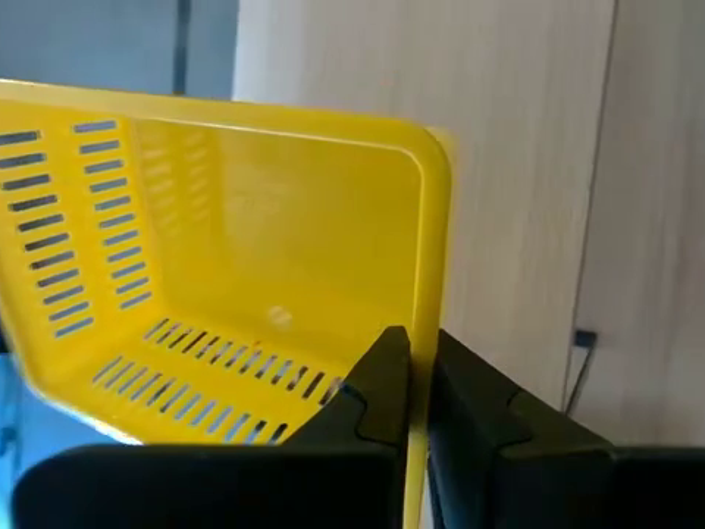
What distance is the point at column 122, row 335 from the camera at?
About 7.8 inches.

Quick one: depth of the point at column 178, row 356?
About 7.4 inches.

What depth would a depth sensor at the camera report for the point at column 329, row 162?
About 6.1 inches.

